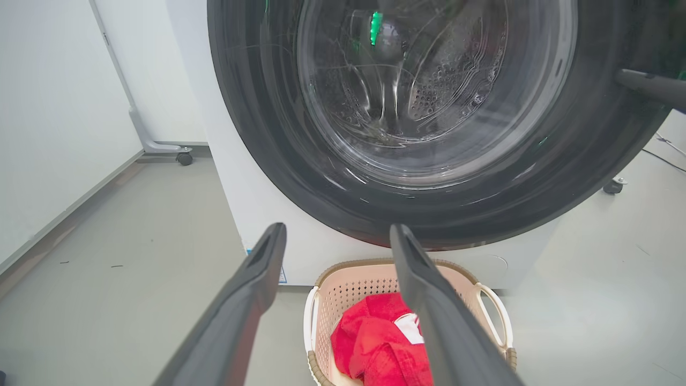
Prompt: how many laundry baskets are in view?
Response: There is one basket.

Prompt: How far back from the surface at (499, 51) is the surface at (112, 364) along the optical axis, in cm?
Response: 13.2 centimetres

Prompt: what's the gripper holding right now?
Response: Nothing, the jaws are open and empty

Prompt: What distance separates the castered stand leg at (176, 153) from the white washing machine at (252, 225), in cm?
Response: 75.4 centimetres

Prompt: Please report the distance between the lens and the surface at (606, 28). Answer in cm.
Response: 25.0 centimetres

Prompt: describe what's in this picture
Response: An open gripper is in front of a white front-loading washing machine with a dark round door, and a beige basket holding red and white fabric sits on the grey floor below.

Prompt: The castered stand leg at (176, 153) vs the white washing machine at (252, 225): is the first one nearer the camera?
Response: no

